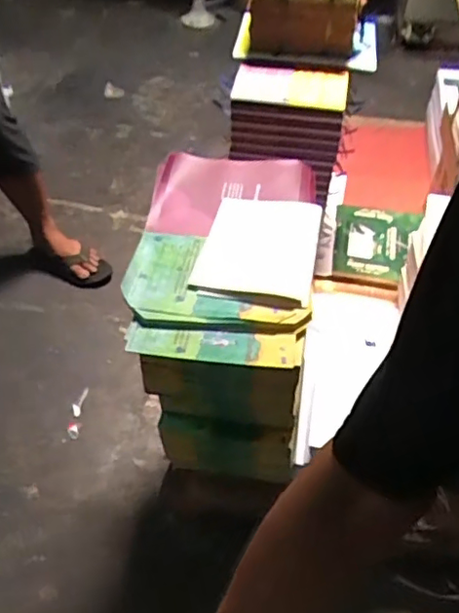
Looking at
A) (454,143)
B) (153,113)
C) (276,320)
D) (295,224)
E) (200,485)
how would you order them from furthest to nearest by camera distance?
(153,113)
(454,143)
(200,485)
(295,224)
(276,320)

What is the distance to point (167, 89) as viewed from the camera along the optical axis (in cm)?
250.7

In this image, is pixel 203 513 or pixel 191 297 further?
pixel 203 513

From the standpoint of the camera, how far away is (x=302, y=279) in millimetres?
936

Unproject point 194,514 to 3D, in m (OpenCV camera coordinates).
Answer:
(-0.071, 0.422, 1.219)

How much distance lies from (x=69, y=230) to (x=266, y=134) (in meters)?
0.81

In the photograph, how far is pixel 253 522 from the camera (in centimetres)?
121.7

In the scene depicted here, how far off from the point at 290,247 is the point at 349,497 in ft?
2.12

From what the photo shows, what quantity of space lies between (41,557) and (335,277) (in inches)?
38.67

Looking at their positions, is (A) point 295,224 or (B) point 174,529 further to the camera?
(B) point 174,529

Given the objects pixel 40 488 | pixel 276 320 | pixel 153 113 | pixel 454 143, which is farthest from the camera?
pixel 153 113

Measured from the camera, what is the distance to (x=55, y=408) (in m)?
1.50

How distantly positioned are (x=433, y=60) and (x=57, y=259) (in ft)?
6.12

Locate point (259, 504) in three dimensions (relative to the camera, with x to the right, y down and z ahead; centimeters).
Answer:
(6.0, 39.6, 120.8)

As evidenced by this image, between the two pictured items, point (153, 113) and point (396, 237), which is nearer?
point (396, 237)

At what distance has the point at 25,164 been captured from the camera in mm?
1684

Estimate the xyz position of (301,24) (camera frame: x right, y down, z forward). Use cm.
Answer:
(14.9, -58.6, 129.1)

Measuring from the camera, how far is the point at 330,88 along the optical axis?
4.103ft

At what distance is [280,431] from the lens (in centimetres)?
102.5

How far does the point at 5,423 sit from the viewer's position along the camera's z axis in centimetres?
143.5

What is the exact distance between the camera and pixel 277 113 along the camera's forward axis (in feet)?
4.25

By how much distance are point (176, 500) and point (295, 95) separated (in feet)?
2.85

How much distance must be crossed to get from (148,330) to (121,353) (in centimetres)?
77.5
